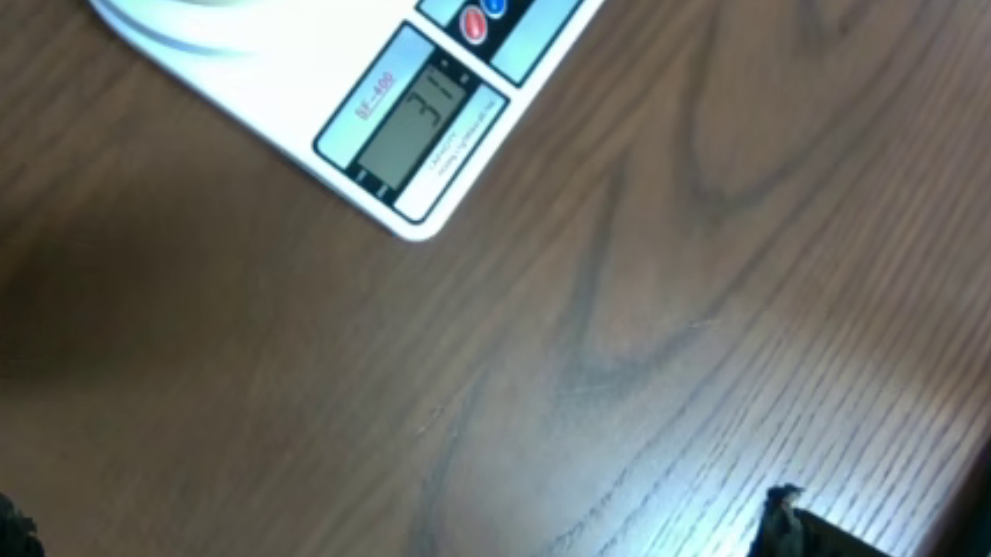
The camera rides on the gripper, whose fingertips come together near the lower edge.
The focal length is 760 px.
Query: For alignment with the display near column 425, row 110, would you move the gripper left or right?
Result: That's right.
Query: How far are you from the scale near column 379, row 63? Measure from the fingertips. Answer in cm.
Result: Something like 25 cm.
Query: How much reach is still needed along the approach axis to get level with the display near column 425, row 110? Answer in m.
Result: Around 0.24 m forward.
